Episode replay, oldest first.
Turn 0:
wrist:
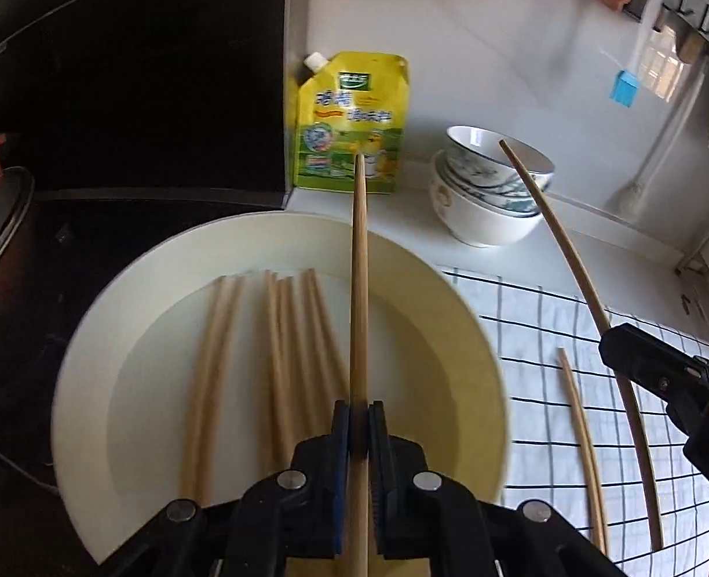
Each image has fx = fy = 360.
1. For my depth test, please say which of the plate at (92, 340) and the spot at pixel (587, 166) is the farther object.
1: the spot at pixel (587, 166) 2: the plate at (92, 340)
1
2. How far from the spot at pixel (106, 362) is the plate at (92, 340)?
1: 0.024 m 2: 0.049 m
1
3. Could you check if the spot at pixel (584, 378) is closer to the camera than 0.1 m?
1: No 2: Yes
1
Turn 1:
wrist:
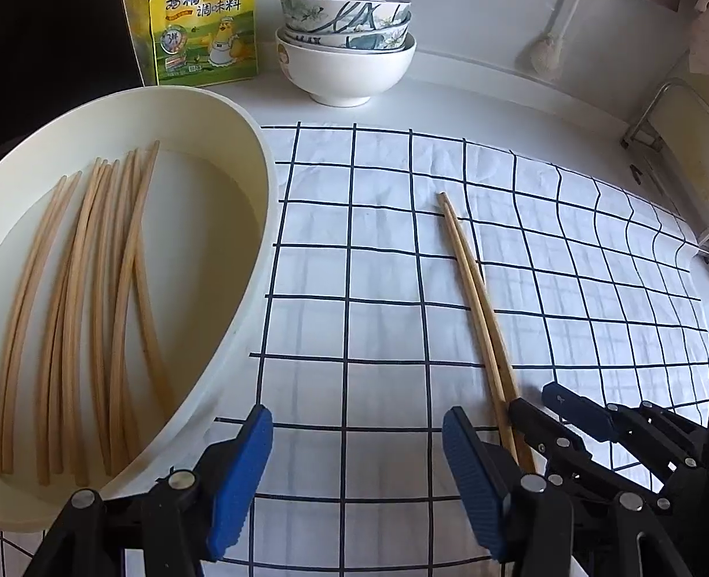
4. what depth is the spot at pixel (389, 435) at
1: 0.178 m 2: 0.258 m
1
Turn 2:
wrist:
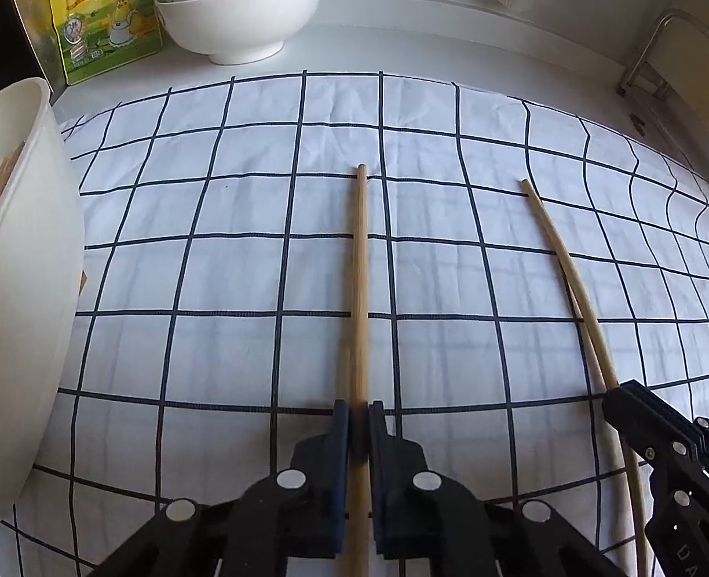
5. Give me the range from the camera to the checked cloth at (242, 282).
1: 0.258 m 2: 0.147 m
2
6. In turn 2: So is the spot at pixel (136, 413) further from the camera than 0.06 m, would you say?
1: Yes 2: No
1
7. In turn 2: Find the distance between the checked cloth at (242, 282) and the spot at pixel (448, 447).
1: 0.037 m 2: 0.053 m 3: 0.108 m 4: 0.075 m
3
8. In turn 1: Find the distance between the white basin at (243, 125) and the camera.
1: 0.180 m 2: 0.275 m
1
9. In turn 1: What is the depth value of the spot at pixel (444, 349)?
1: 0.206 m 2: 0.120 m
1
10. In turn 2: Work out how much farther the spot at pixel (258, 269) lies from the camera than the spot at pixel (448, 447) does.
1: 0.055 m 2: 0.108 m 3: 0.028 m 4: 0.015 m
3
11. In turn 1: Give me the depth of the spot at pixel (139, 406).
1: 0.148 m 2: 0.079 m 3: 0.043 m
1
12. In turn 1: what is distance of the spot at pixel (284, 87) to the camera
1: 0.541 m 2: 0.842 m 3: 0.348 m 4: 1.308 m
3
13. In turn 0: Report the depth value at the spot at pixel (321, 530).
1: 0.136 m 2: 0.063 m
2
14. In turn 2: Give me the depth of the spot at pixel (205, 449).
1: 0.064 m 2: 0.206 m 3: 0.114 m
3
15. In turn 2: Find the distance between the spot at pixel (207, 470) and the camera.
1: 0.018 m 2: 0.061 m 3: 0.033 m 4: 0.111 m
4
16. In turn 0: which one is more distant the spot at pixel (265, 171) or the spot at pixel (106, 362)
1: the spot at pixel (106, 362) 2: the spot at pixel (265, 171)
2
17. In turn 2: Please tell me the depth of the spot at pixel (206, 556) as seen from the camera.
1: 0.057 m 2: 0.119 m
1
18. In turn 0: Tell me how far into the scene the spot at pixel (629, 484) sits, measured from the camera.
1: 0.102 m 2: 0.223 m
2
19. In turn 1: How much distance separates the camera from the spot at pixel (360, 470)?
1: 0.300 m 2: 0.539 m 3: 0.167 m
3
